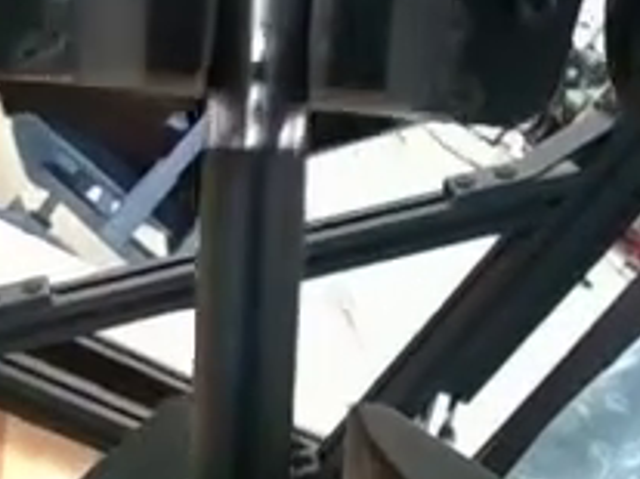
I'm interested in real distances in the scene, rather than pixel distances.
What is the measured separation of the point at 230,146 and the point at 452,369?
445 mm

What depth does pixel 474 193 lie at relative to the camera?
47.2cm

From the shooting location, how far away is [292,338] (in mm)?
79

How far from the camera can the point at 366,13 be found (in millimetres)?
75

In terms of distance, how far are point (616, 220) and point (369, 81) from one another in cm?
42.9

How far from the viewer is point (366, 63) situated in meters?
0.076

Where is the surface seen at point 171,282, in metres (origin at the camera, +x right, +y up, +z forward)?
(-0.068, -0.020, 0.452)

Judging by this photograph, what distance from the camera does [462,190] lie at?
1.549 feet

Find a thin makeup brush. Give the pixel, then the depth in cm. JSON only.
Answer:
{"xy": [248, 152], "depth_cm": 8.0}

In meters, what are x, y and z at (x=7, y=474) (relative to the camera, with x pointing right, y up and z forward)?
(-0.137, -0.103, 0.424)

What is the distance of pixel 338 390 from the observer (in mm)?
585

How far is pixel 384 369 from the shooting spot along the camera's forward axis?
1.727ft

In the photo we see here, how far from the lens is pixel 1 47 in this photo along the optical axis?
0.124 metres
